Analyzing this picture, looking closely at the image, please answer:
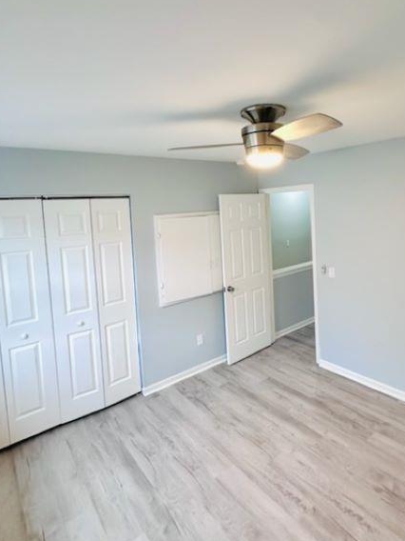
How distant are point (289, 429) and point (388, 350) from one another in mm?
1201

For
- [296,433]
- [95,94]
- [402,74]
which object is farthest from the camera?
[296,433]

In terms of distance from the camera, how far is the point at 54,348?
123 inches

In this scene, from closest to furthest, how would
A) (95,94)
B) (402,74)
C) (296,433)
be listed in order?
(402,74), (95,94), (296,433)

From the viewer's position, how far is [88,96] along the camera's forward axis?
1.57 metres

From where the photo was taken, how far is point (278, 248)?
467 cm

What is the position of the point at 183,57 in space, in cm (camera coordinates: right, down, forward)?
(-7, -80, 116)

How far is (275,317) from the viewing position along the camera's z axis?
465cm

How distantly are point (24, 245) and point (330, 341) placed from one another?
312 cm

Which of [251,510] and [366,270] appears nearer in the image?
[251,510]

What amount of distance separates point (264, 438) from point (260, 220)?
7.73 feet

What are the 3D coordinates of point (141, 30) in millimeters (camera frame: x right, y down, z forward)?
(-193, -759, 981)

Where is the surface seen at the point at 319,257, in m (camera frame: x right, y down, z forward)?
(1.31, -0.16, 3.56)

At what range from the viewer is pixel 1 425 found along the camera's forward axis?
2982 millimetres

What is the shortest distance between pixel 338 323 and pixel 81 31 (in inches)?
134

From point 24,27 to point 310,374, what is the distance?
367cm

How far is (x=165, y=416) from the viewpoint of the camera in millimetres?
3218

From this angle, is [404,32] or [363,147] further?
[363,147]

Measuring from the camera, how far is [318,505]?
2165mm

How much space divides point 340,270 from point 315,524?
6.98 ft

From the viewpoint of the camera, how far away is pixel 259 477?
2.42m

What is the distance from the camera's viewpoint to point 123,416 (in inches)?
130
